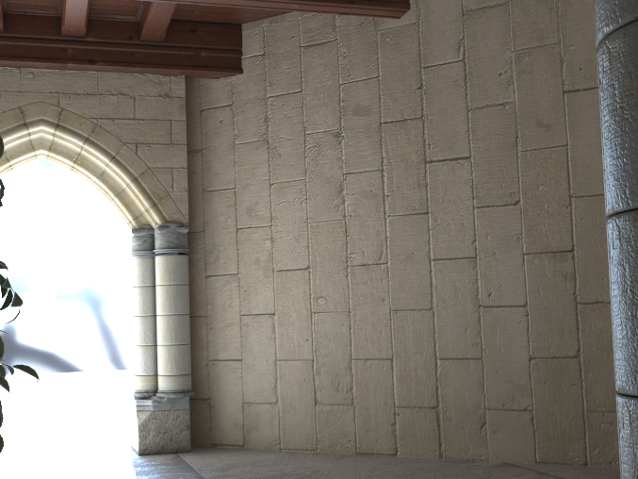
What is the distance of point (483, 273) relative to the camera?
5.67m

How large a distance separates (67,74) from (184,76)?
899 millimetres

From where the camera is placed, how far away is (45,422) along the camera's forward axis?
28.3ft

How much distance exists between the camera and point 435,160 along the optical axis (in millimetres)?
5877

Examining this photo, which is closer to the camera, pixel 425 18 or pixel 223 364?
pixel 425 18

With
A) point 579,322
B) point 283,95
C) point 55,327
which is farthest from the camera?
point 55,327

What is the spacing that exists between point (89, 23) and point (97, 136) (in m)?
0.84

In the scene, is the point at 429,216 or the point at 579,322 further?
the point at 429,216

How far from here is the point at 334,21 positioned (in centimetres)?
631

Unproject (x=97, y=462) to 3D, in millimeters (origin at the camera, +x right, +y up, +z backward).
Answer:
(-1594, -1605, -5864)

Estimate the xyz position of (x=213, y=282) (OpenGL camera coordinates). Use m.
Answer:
(-0.84, -0.34, -6.61)

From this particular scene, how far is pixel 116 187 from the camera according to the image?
21.3 ft

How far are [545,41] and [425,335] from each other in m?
2.09

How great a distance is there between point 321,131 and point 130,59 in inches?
61.6

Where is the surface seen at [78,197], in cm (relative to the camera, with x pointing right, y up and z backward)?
(-235, 41, -806)

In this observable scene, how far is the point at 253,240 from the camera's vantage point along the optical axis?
647 cm

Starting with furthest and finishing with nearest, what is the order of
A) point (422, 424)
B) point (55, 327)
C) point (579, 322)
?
point (55, 327), point (422, 424), point (579, 322)

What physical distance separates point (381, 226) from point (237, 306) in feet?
4.35

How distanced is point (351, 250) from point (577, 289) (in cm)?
158

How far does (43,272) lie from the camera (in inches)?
310

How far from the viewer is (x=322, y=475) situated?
5.14 m

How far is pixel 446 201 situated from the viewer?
582cm

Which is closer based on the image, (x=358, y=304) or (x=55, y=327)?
(x=358, y=304)
